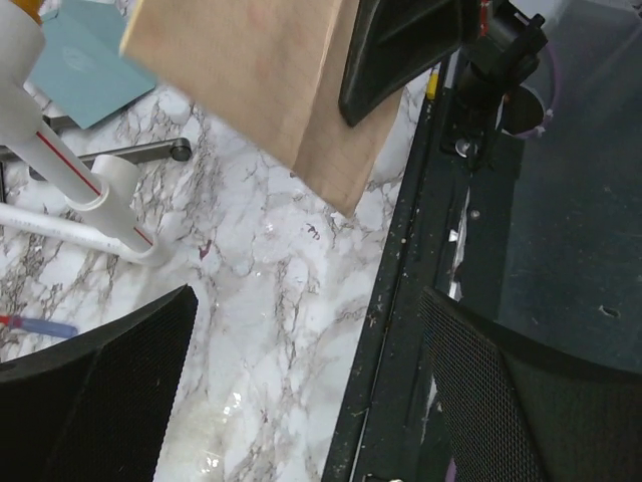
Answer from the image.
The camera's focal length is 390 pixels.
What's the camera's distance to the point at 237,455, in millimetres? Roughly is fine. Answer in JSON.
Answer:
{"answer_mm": 406}
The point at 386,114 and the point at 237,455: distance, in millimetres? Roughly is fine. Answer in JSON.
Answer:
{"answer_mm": 371}
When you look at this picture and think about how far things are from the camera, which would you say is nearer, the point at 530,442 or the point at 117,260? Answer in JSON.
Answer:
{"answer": "point at 530,442"}
